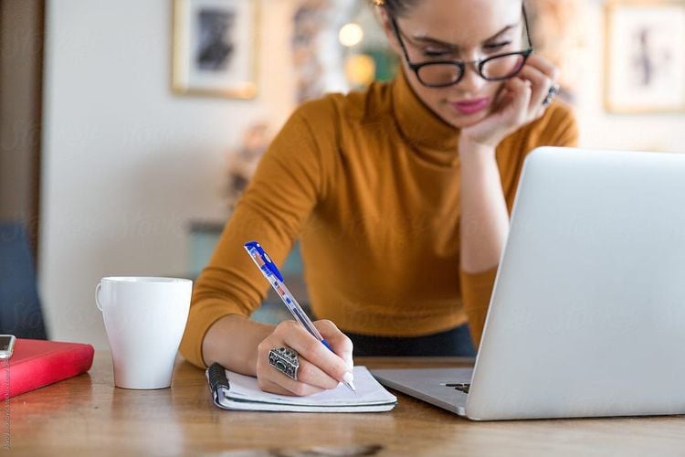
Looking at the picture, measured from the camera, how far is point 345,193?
4.33 ft

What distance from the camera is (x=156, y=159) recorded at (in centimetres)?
306

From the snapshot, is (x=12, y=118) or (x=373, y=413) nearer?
(x=373, y=413)

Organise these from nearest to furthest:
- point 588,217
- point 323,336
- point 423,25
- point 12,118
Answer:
point 588,217 < point 323,336 < point 423,25 < point 12,118

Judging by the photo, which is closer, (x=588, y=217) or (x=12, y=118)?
(x=588, y=217)

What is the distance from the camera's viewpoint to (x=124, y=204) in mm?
3039

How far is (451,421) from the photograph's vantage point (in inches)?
26.7

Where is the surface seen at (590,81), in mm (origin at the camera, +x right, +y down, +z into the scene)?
(1034, -611, 3268)

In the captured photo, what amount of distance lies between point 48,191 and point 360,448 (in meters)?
2.67

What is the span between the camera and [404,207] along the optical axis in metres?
1.35

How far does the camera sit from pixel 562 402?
686mm

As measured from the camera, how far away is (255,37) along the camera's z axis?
10.2 feet

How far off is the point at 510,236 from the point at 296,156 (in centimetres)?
65

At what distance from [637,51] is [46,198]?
2465mm

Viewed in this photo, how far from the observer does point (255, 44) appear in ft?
10.2

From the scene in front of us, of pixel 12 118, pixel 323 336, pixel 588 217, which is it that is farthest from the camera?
pixel 12 118

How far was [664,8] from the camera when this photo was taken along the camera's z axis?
328cm

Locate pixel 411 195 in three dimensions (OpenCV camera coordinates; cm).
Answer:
(12, -6, 135)

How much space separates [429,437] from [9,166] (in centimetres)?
269

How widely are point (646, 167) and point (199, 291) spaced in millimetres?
606

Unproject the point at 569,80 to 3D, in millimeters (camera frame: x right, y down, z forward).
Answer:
(940, -611, 3244)

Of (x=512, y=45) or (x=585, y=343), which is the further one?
(x=512, y=45)

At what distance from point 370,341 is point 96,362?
0.56 m
